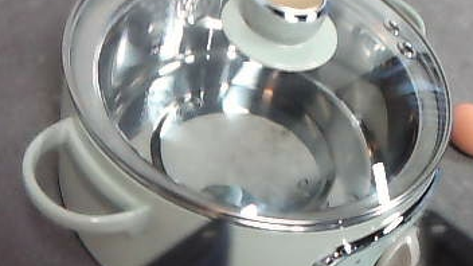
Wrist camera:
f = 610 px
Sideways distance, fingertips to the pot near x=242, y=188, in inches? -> left by 2.4 inches
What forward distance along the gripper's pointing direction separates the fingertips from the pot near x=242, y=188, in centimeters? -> around 27.9 centimeters
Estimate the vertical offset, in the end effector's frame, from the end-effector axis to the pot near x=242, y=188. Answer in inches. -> down by 5.4 inches
